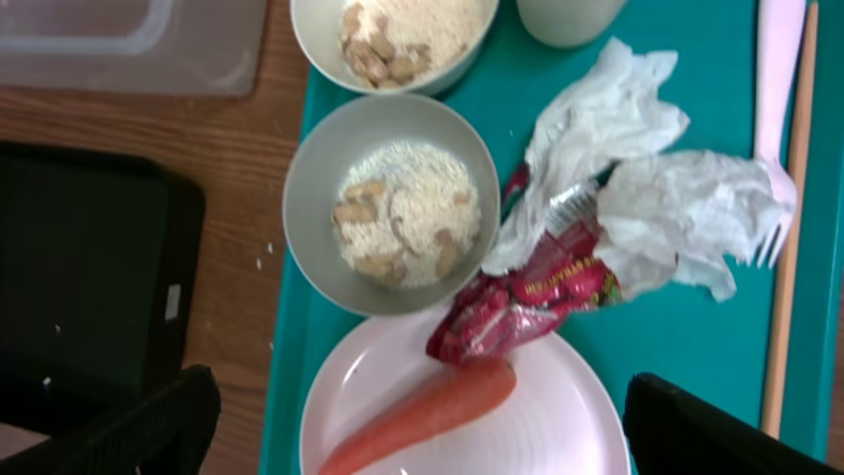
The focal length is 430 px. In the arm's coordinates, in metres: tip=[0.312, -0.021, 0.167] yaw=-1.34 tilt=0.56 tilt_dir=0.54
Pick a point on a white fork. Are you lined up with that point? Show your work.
White fork: at (783, 52)
Where the gripper would land: (463, 327)
Error right in the picture ≈ 0.168 m
Error up in the picture ≈ 0.145 m
Picture right, in the arm's axes = (cos(yaw), sin(yaw)) = (cos(-1.34), sin(-1.34)) = (0.229, -0.973)
Picture up, in the arm's axes = (-sin(yaw), cos(yaw)) = (0.973, 0.229)
Move = error right × picture right + error up × picture up = 0.168 × (0.229, -0.973) + 0.145 × (0.973, 0.229) = (0.180, -0.130) m
New position = tip + move = (0.312, -0.021) + (0.180, -0.130) = (0.492, -0.151) m
Distance to move = √(0.180² + (-0.130)²) = 0.222 m
Lined up (within 0.02 m)? 0.222 ≥ 0.02, so no
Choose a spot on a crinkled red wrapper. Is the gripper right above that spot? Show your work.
Crinkled red wrapper: at (511, 308)
Where the gripper would land: (463, 327)
Error right in the picture ≈ 0.022 m
Error up in the picture ≈ 0.009 m
Picture right, in the arm's axes = (cos(yaw), sin(yaw)) = (cos(-1.34), sin(-1.34)) = (0.229, -0.973)
Picture up, in the arm's axes = (-sin(yaw), cos(yaw)) = (0.973, 0.229)
Move = error right × picture right + error up × picture up = 0.022 × (0.229, -0.973) + 0.009 × (0.973, 0.229) = (0.014, -0.019) m
New position = tip + move = (0.312, -0.021) + (0.014, -0.019) = (0.326, -0.040) m
Distance to move = √(0.014² + (-0.019)²) = 0.024 m
Lined up (within 0.02 m)? 0.024 ≥ 0.02, so no
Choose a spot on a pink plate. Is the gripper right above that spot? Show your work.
Pink plate: at (551, 433)
Where the gripper would land: (463, 327)
Error right in the picture ≈ 0.045 m
Error up in the picture ≈ -0.065 m
Picture right, in the arm's axes = (cos(yaw), sin(yaw)) = (cos(-1.34), sin(-1.34)) = (0.229, -0.973)
Picture up, in the arm's axes = (-sin(yaw), cos(yaw)) = (0.973, 0.229)
Move = error right × picture right + error up × picture up = 0.045 × (0.229, -0.973) + (-0.065) × (0.973, 0.229) = (-0.053, -0.059) m
New position = tip + move = (0.312, -0.021) + (-0.053, -0.059) = (0.259, -0.080) m
Distance to move = √((-0.053)² + (-0.059)²) = 0.079 m
Lined up (within 0.02 m)? 0.079 ≥ 0.02, so no
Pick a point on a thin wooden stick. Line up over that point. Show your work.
Thin wooden stick: at (801, 123)
Where the gripper would land: (463, 327)
Error right in the picture ≈ 0.176 m
Error up in the picture ≈ 0.108 m
Picture right, in the arm's axes = (cos(yaw), sin(yaw)) = (cos(-1.34), sin(-1.34)) = (0.229, -0.973)
Picture up, in the arm's axes = (-sin(yaw), cos(yaw)) = (0.973, 0.229)
Move = error right × picture right + error up × picture up = 0.176 × (0.229, -0.973) + 0.108 × (0.973, 0.229) = (0.145, -0.147) m
New position = tip + move = (0.312, -0.021) + (0.145, -0.147) = (0.457, -0.168) m
Distance to move = √(0.145² + (-0.147)²) = 0.206 m
Lined up before moving (within 0.02 m)? 0.206 ≥ 0.02, so no
